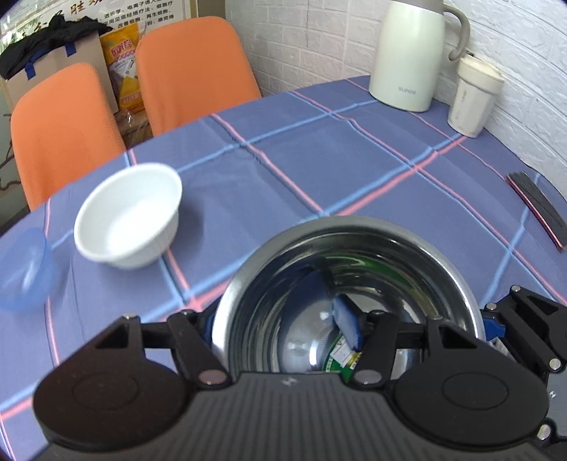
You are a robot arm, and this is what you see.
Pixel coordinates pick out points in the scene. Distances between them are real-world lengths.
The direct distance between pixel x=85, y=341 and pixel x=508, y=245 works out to 449mm.
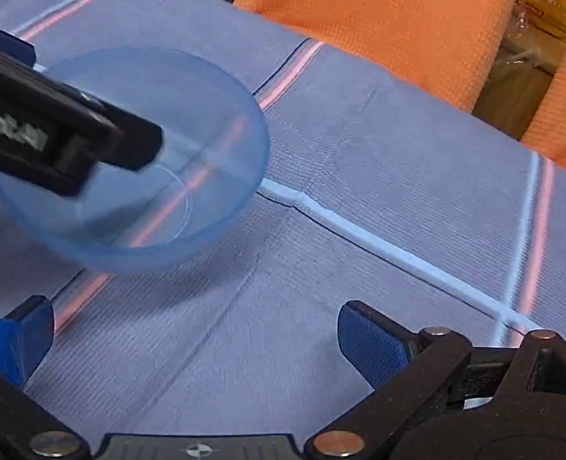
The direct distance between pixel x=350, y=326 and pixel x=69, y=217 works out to 112mm.
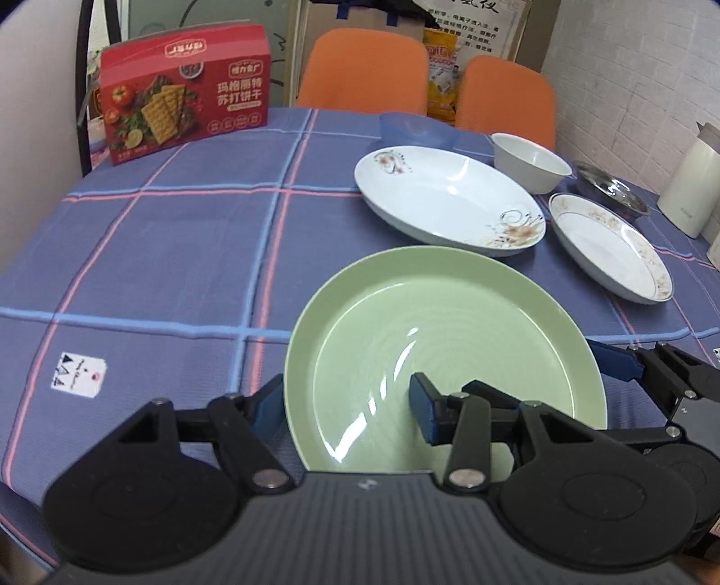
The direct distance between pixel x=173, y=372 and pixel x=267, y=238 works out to 125mm.
